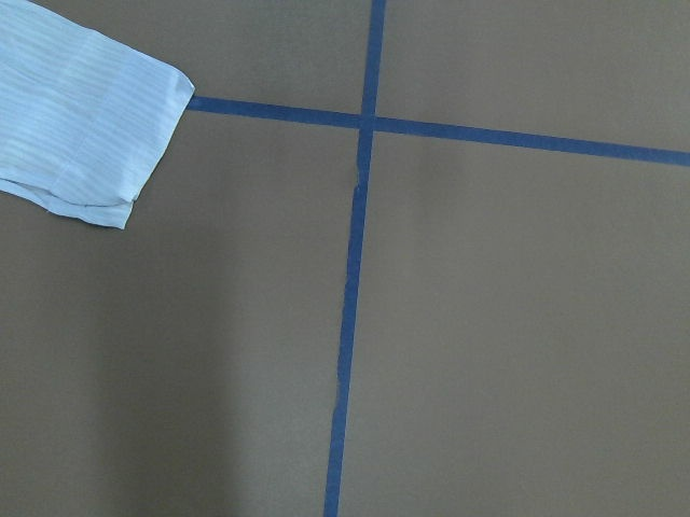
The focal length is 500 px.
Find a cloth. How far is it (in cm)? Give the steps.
Position in the image: (92, 108)
Opposite edges: (28, 198), (102, 34)
Span in the image = √((102 - 28)² + (198 - 34)²) = 180 px
Physical span ≈ 12.0 cm
Depth = focal length · physical span / span in the image = 500 · 12.0 / 180 = 33.3 cm
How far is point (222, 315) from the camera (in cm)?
34.4
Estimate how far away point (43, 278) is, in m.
0.33
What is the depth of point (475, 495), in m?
0.36
